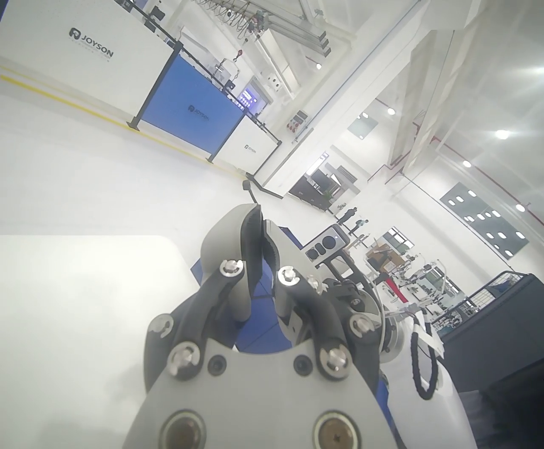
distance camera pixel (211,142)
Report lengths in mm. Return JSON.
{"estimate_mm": 3550}
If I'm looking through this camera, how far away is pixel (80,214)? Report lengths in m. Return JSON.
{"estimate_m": 1.208}
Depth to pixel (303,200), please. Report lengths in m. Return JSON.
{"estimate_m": 6.532}
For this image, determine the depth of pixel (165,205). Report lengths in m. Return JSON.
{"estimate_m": 1.901}
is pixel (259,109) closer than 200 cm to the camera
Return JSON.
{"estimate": false}
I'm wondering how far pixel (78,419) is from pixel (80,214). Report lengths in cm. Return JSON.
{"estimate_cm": 136.8}
